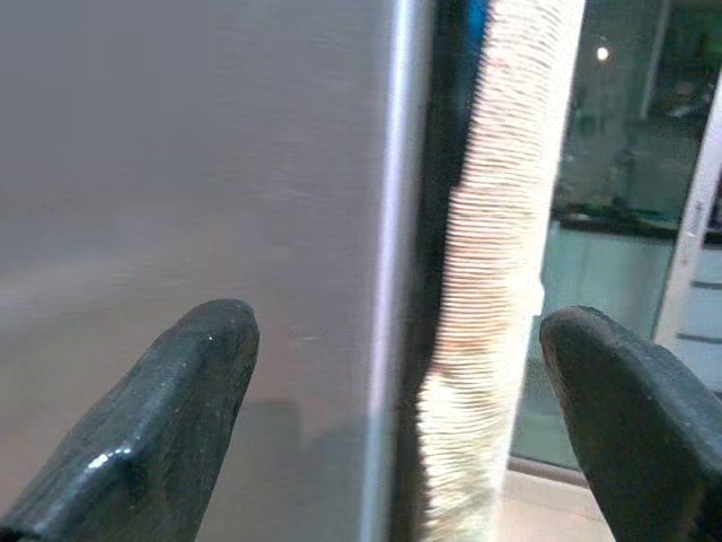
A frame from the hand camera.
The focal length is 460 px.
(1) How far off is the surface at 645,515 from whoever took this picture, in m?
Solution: Maybe 0.067 meters.
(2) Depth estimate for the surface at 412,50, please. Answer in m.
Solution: The camera is 0.124 meters from the surface at 412,50.
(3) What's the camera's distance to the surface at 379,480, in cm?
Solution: It's about 15.7 centimeters away.
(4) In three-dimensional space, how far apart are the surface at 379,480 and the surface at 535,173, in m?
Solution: The distance is about 0.114 meters.
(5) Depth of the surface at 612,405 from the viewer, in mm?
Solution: Roughly 74 millimeters from the viewpoint.
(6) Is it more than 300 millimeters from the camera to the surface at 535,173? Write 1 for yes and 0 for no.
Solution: 0
